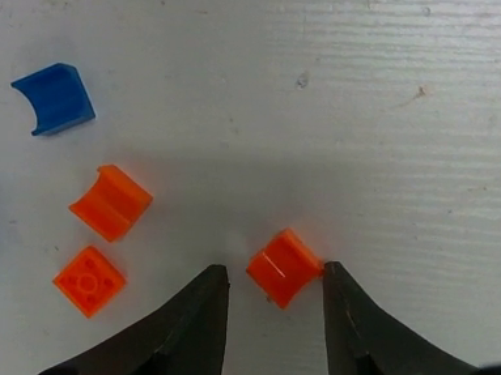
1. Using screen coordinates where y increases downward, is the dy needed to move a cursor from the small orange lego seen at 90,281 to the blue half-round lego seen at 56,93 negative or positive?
negative
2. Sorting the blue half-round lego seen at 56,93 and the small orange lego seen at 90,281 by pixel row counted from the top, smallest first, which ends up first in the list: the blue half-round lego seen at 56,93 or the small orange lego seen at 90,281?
the blue half-round lego
